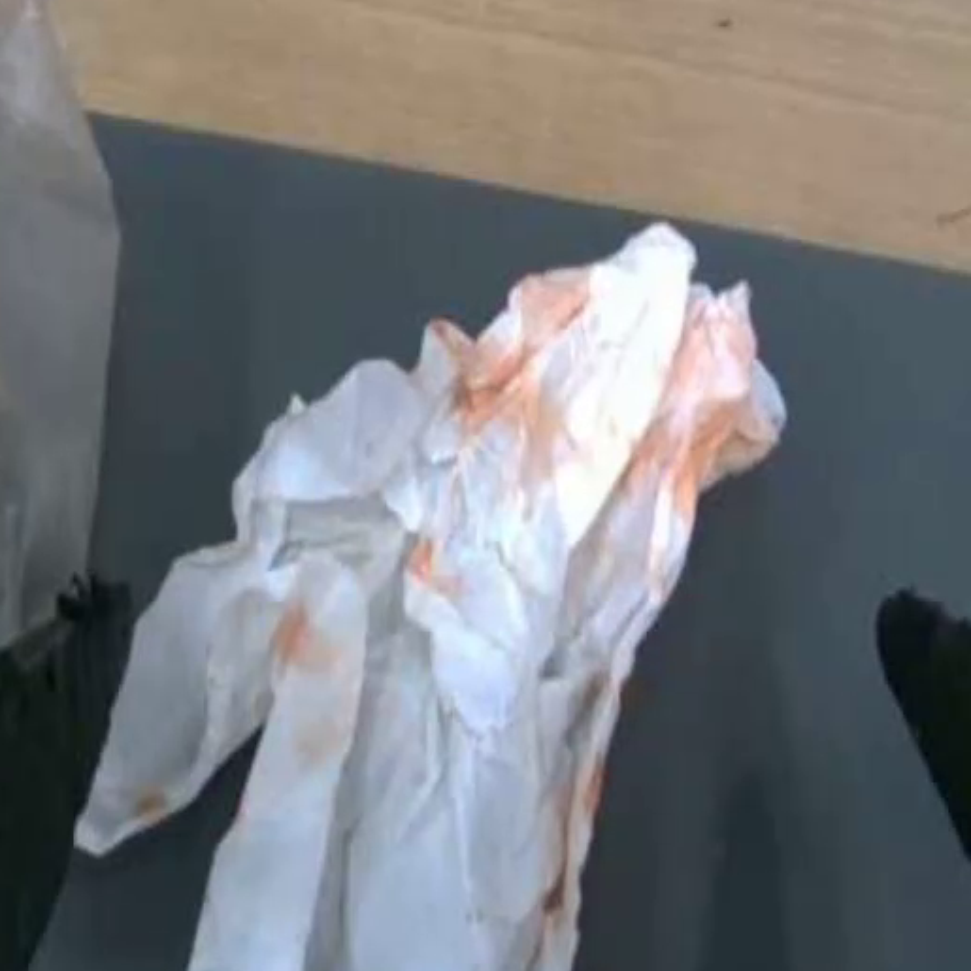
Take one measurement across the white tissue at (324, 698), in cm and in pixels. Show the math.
Real span: about 6.5 cm
Edge pixels: (137, 625), (594, 804)
Span in pixels = sqrt((594 - 137)^2 + (804 - 625)^2) = 491 px
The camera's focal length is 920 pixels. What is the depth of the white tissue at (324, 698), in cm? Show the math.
Depth = focal length * real span / span in pixels = 920 * 6.5 / 491 = 12.2 cm
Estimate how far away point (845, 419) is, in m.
0.175
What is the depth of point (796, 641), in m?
0.154
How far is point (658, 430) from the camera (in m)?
0.137
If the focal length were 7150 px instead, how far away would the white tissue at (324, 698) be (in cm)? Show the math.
Depth = focal length * real span / span in pixels = 7150 * 6.5 / 491 = 94.7 cm
